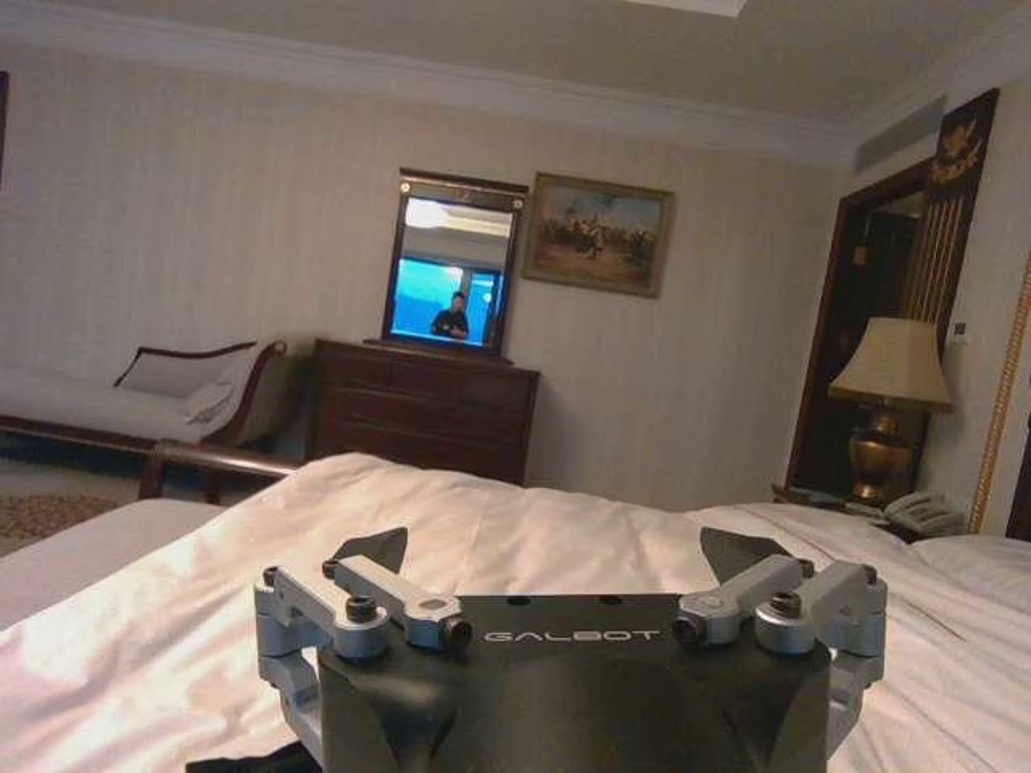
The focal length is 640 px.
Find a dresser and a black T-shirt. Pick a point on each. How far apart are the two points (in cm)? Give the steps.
Dresser: pixel (409, 406), depth ≈ 320.8 cm
Black T-shirt: pixel (448, 321), depth ≈ 362.0 cm
Difference across the image ≈ 50.0 cm
Depth difference = 362.0 − 320.8 = 41.2 cm
Distance = √(difference across the image² + depth difference²) = √(50.0² + 41.2²) = 64.8 cm
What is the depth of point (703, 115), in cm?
355.9
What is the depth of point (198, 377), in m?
3.58
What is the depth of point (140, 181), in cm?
358.8
